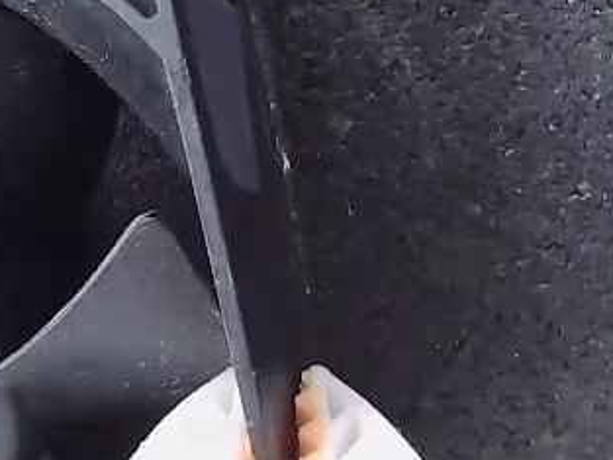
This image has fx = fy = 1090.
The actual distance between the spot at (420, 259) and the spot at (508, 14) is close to 3cm.
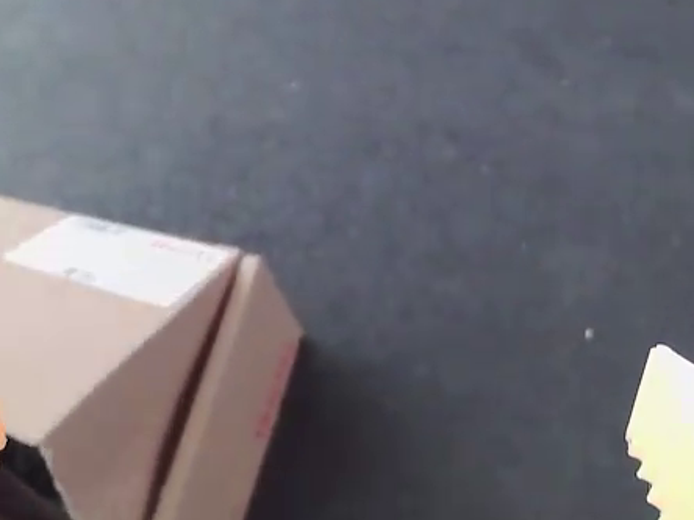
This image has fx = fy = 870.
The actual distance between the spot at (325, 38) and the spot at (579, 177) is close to 16cm.
